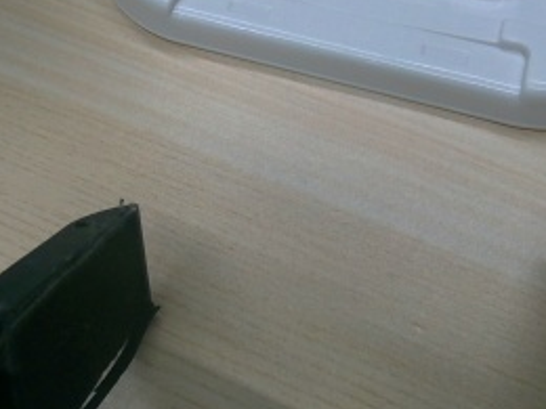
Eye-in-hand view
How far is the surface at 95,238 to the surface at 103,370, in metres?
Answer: Going straight from the surface at 95,238 to the surface at 103,370 covers 0.021 m.
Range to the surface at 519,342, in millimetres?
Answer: The depth of the surface at 519,342 is 88 mm.
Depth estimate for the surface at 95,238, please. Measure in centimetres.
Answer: Relative to the camera, the surface at 95,238 sits at a depth of 7.1 cm.
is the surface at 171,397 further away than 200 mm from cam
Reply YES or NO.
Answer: NO
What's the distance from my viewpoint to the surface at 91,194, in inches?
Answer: The estimated depth of the surface at 91,194 from the camera is 4.5 in.
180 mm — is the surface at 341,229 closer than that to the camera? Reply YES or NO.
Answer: YES
